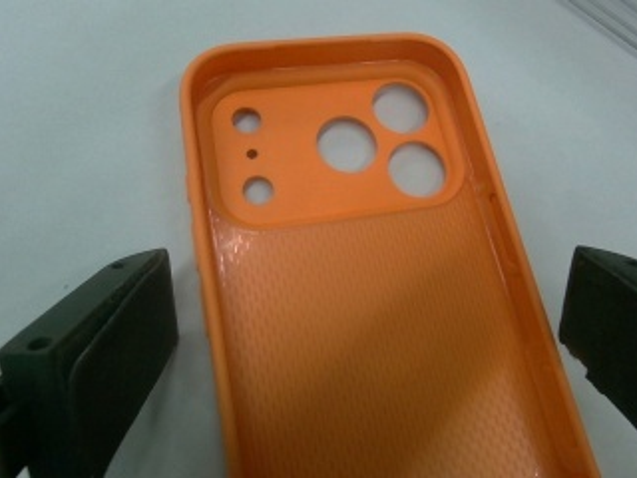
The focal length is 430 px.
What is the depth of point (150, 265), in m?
0.08
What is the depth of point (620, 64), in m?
0.15
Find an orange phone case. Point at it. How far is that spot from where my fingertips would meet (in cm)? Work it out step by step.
Where the fingertips would meet: at (361, 268), depth ≈ 11.4 cm
Orange phone case: at (371, 289), depth ≈ 10.7 cm
Ahead = object depth − fingertip depth = 10.7 − 11.4 = -0.7 cm
Right of the fingertips ≈ 0.2 cm
Down from the fingertips ≈ 0.5 cm
Distance = √(ahead² + right² + down²) = √((-0.7)² + 0.2² + 0.5²) = 0.9 cm
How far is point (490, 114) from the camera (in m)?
0.13
